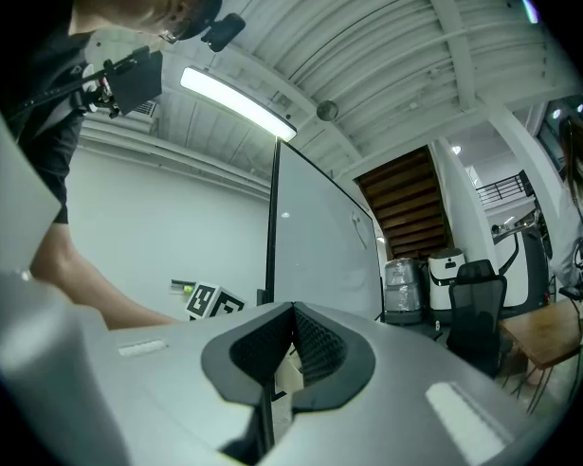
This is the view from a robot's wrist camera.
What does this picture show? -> It shows a gripper's wide-angle view of a workshop or office-like room, with a person leaning in at the left and a whiteboard standing behind.
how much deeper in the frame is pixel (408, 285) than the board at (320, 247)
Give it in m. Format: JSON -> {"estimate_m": 1.19}
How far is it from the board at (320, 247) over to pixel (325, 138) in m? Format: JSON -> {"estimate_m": 1.73}
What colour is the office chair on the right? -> Black
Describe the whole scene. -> A fisheye view shows a bright indoor workspace with a white beamed ceiling, a long ceiling light and a large whiteboard in the middle. A person in dark clothing leans in from the left, and a dark gripper is at the bottom. On the right are a dark office chair, a wooden table and some large rounded machines or containers.
